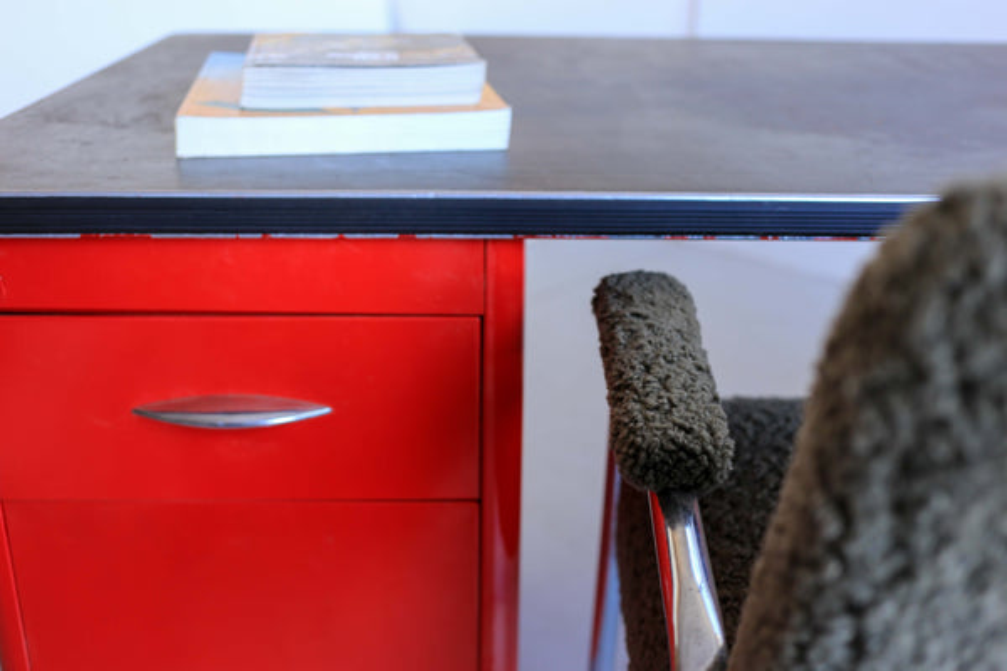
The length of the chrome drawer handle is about 15.4 cm.
